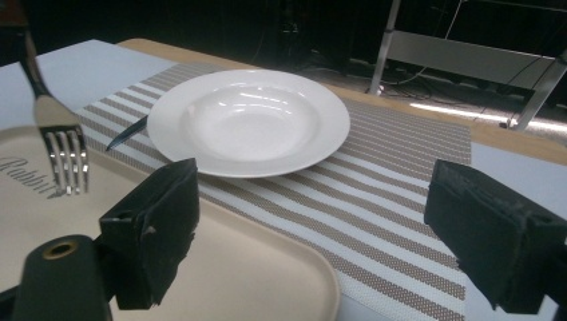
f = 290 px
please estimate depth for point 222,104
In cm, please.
about 36.5 cm
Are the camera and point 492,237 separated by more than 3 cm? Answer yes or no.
yes
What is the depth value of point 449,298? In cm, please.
about 20.1 cm
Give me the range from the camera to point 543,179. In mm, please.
about 302 mm
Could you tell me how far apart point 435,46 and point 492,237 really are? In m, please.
about 1.680 m
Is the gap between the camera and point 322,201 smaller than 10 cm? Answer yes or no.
no
